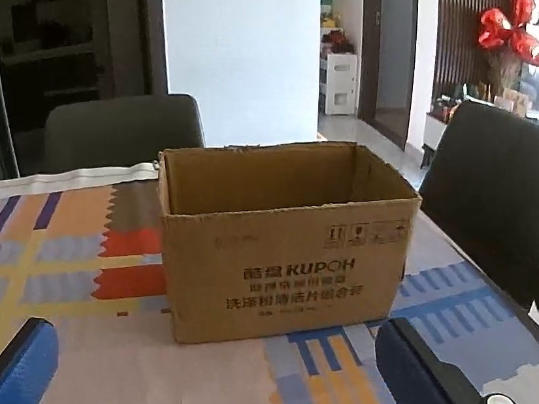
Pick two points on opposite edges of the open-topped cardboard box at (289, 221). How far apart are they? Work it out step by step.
Actual size ≈ 20.2 cm
Edges: (285, 143), (295, 332)
Apparent size = √((295 - 285)² + (332 - 143)²) = 189 px
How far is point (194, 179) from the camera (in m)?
0.443
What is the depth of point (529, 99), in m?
2.233
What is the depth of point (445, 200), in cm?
83.7
